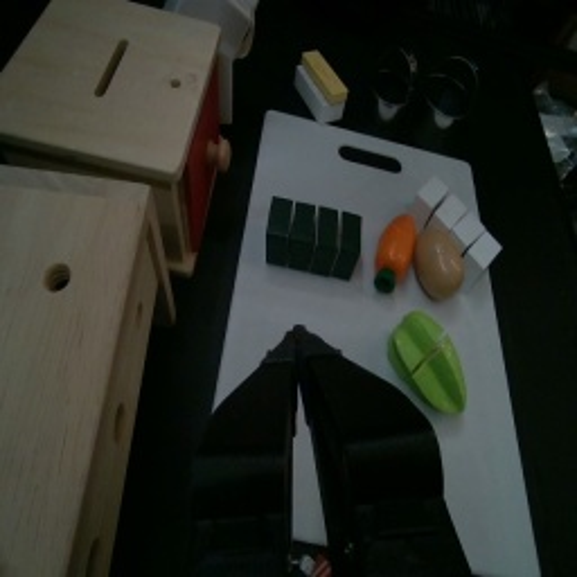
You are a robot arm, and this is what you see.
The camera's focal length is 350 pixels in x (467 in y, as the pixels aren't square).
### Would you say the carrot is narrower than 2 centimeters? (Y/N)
N

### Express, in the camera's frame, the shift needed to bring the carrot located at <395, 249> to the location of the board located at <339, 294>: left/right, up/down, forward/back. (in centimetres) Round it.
left 5, down 3 and forward 1

